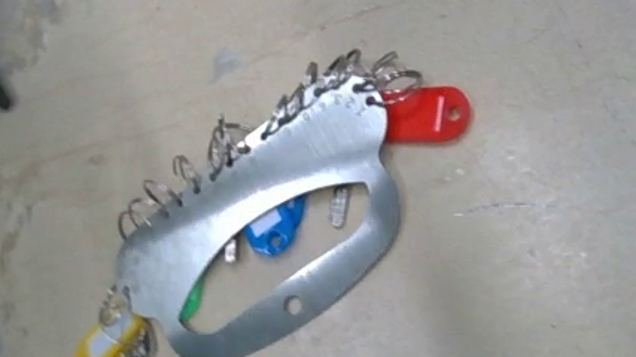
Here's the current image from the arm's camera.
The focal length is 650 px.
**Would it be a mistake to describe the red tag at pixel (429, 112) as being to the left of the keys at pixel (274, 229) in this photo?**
Yes.

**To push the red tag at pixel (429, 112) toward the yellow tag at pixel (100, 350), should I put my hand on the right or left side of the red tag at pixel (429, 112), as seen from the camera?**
Right.

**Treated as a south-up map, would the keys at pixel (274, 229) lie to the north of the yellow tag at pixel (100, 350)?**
No.

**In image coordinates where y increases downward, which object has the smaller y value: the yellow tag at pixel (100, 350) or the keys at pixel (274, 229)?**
The keys.

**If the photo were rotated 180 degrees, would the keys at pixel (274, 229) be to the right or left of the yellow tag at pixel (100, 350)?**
Left.

